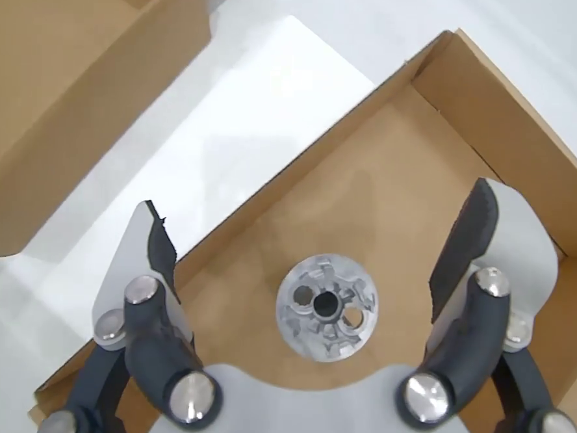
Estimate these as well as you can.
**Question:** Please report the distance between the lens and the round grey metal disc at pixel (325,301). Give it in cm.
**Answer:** approx. 17.2 cm

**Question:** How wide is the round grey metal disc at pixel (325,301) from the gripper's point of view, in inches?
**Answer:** approx. 2.2 in

